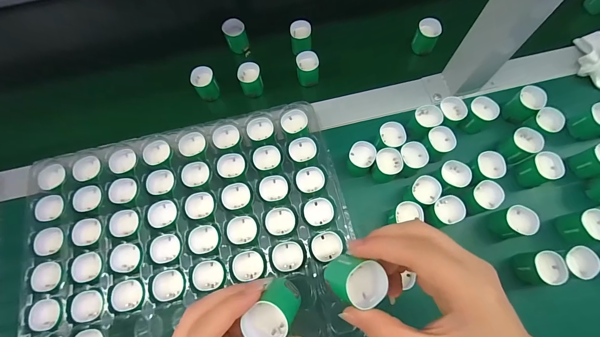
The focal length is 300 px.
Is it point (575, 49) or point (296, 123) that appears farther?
point (575, 49)

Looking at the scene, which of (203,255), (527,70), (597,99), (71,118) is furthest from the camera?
(71,118)

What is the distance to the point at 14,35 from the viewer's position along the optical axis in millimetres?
1227

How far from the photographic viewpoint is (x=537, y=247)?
322mm

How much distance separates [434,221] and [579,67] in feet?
0.969

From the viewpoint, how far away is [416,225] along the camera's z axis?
0.625 ft

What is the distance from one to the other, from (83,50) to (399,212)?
1.666 m

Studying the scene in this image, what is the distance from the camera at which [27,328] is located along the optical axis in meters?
0.283

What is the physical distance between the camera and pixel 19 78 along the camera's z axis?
1346 millimetres

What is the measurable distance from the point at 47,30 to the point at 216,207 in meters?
1.516

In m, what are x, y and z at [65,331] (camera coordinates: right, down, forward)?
(-0.220, 0.153, 0.279)

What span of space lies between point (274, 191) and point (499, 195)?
0.234m

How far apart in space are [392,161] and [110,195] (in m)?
0.309

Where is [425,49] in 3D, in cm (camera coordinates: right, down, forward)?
(17.0, -16.2, 40.3)

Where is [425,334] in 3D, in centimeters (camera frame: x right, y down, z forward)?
(7.2, 9.5, 17.0)

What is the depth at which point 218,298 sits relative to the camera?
0.177m

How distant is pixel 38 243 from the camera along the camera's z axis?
1.016 ft

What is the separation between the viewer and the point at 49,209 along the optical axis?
0.322 meters

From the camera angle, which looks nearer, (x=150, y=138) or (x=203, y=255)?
(x=203, y=255)

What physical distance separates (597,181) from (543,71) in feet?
0.588

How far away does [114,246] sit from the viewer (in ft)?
0.995

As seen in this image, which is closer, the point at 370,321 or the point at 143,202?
the point at 370,321

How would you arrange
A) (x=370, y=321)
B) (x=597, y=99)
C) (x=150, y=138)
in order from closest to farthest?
(x=370, y=321), (x=150, y=138), (x=597, y=99)
